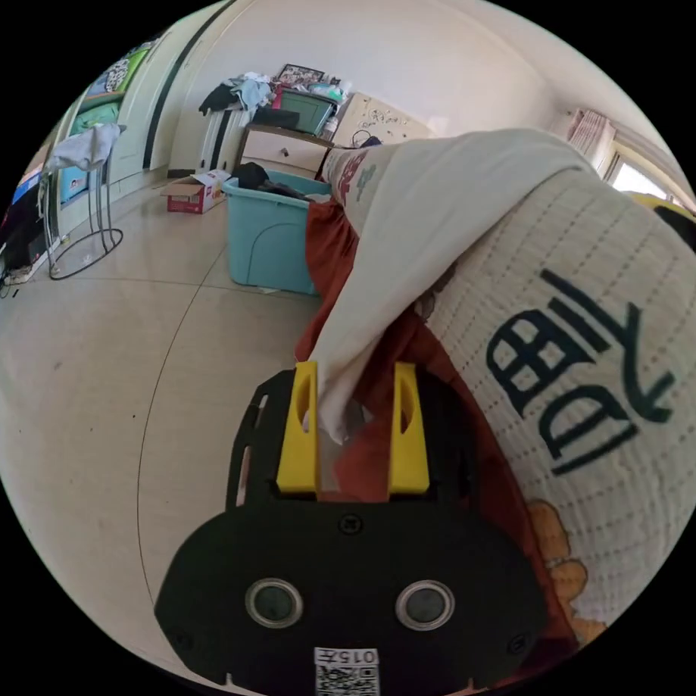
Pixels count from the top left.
How far away does the spot at pixel (195, 434) sit from the point where this was shot? Answer in a sentence. Answer: From the viewpoint of this photo, the spot at pixel (195, 434) is 27.6cm away.
Please tell me the depth of the spot at pixel (482, 223) as seen from the camera. Answer in a sentence. Answer: The camera depth at the spot at pixel (482, 223) is 7.3cm.
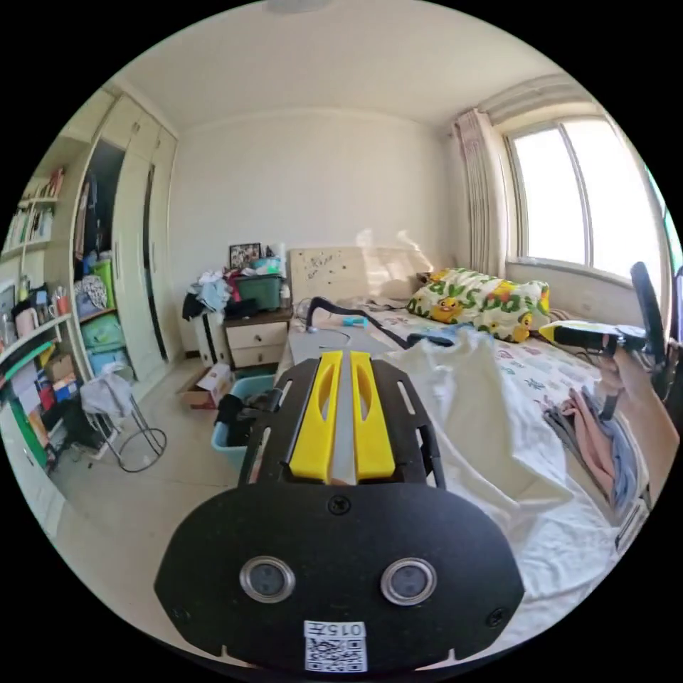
How far away does the spot at pixel (170, 336) sit from the point where this was shot? Answer in a sentence. Answer: From the viewpoint of this photo, the spot at pixel (170, 336) is 152.3cm away.
Please tell me the depth of the spot at pixel (203, 324) as seen from the camera. Answer in a sentence. Answer: The camera depth at the spot at pixel (203, 324) is 132.8cm.
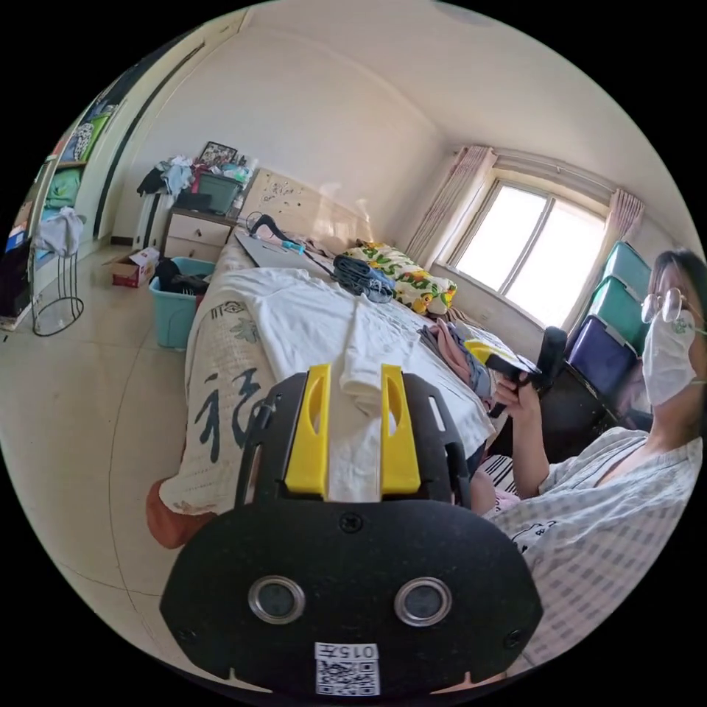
How far away does the spot at pixel (435, 295) sit from the point where this was shot? Answer in a sentence. Answer: From the viewpoint of this photo, the spot at pixel (435, 295) is 144.6cm away.
Please tell me the depth of the spot at pixel (196, 372) as seen from the camera. Answer in a sentence. Answer: The camera depth at the spot at pixel (196, 372) is 21.7cm.
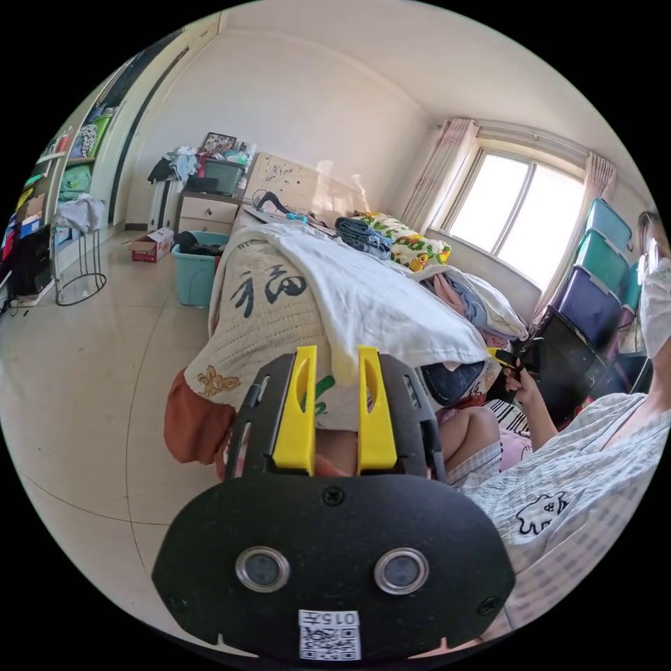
How far away does the spot at pixel (233, 322) sit from the point where this was shot? Answer in a sentence. Answer: From the viewpoint of this photo, the spot at pixel (233, 322) is 19.1cm away.
Please tell me the depth of the spot at pixel (436, 200) as seen from the camera. Answer in a sentence. Answer: The camera depth at the spot at pixel (436, 200) is 168.3cm.
